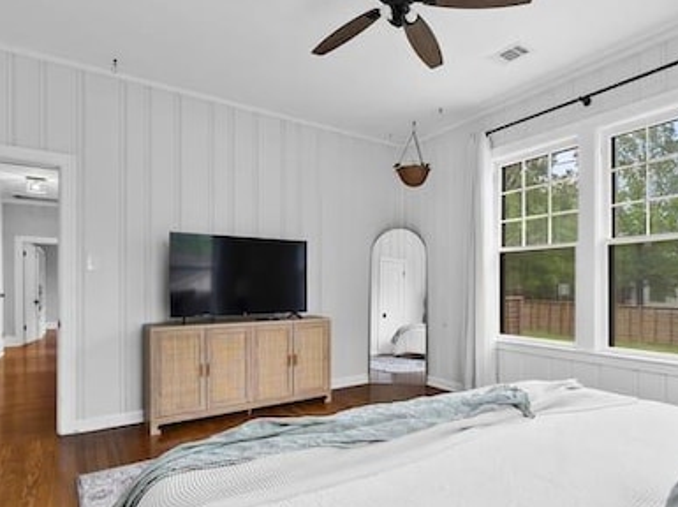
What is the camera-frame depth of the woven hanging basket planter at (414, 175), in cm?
421.5
